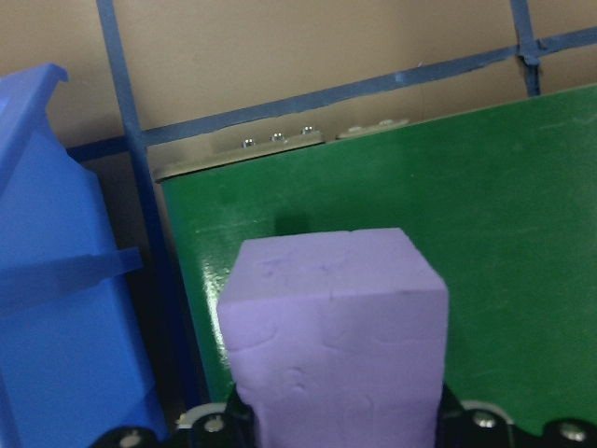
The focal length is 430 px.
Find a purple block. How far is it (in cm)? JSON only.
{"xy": [334, 316], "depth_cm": 12.3}
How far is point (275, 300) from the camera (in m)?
0.121
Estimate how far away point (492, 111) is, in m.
0.190
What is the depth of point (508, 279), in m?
0.192
